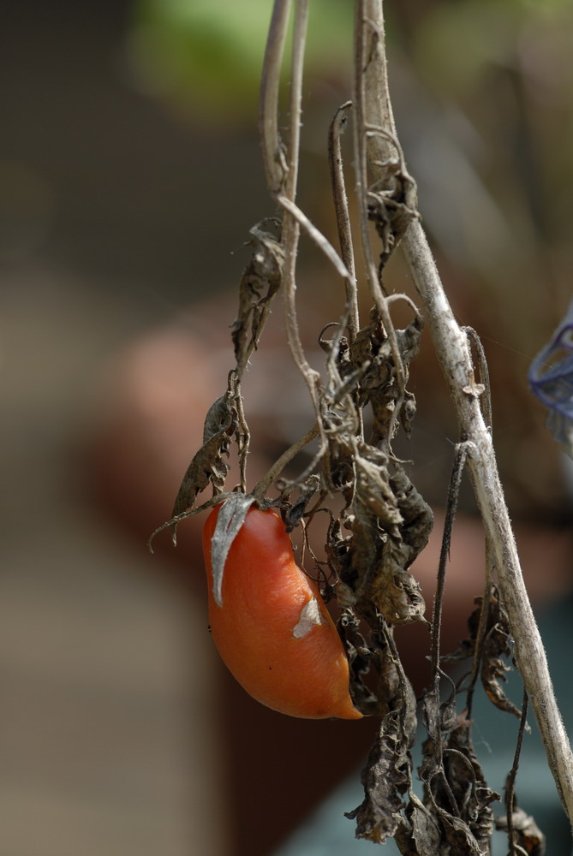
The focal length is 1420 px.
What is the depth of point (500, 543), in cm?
31.6
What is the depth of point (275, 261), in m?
0.31
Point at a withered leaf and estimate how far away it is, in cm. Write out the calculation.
Pixel: (402, 555)
Endpoints: (395, 622), (405, 473)
Size in pixels = √((405 - 395)² + (622 - 473)²) = 149 px
Real size ≈ 3.4 cm
Distance from the camera = focal length × real size / size in pixels = 1420 × 3.4 / 149 = 32.4 cm
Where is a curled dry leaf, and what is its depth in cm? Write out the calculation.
Pixel: (257, 293)
Endpoints: (240, 373), (269, 233)
Size in pixels = √((269 - 240)² + (373 - 233)²) = 143 px
Real size ≈ 3.2 cm
Distance from the camera = focal length × real size / size in pixels = 1420 × 3.2 / 143 = 31.8 cm
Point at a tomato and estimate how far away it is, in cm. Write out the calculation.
Pixel: (277, 624)
Endpoints: (218, 506), (319, 718)
Size in pixels = √((319 - 218)² + (718 - 506)²) = 235 px
Real size ≈ 5.5 cm
Distance from the camera = focal length × real size / size in pixels = 1420 × 5.5 / 235 = 33.2 cm
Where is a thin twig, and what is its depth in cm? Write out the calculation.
Pixel: (343, 216)
Endpoints: (338, 108), (352, 342)
Size in pixels = √((352 - 338)² + (342 - 108)²) = 234 px
Real size ≈ 5.4 cm
Distance from the camera = focal length × real size / size in pixels = 1420 × 5.4 / 234 = 32.8 cm
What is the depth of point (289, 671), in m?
0.33
